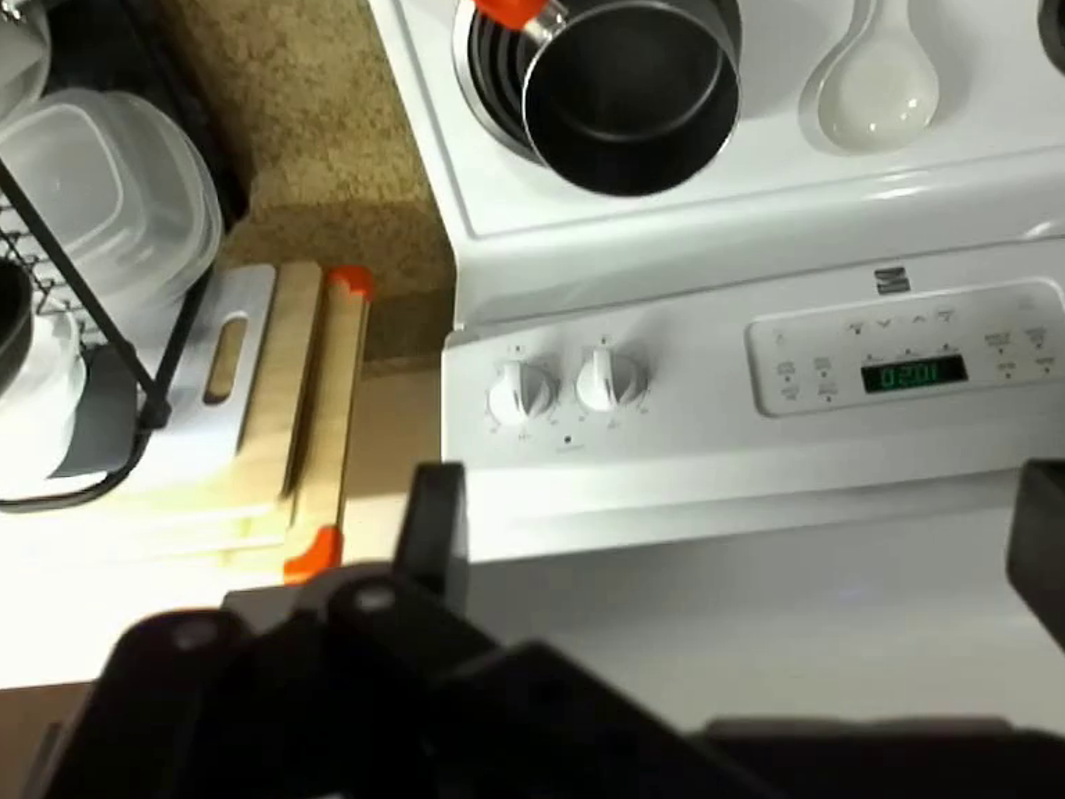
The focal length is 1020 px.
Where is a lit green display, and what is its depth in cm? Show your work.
Pixel: (914, 372)
Opposite edges: (863, 381), (966, 367)
Size in the image = √((966 - 863)² + (381 - 367)²) = 104 px
True size ≈ 8.3 cm
Distance = focal length · true size / size in the image = 1020 · 8.3 / 104 = 81.4 cm
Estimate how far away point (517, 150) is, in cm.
93.9
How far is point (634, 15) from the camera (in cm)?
79.7
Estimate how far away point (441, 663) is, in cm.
10.3
